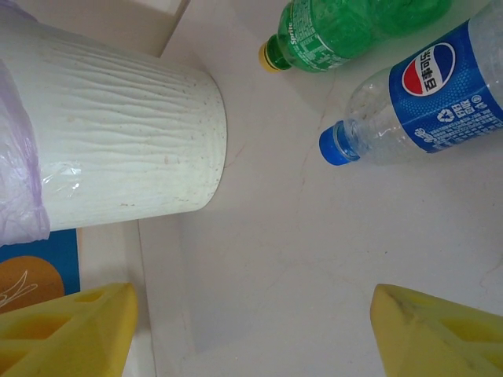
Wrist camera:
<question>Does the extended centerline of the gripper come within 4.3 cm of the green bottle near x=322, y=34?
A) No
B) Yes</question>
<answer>A) No</answer>
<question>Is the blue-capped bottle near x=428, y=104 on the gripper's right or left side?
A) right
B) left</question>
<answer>A) right</answer>
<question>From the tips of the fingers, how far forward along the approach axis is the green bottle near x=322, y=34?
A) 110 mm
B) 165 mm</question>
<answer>B) 165 mm</answer>
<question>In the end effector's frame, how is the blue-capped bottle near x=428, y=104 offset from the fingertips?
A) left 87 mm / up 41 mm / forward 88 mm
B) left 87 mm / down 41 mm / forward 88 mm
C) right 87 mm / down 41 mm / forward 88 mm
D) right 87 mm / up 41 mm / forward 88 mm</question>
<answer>D) right 87 mm / up 41 mm / forward 88 mm</answer>
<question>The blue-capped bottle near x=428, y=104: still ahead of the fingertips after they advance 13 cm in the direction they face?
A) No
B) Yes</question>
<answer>A) No</answer>
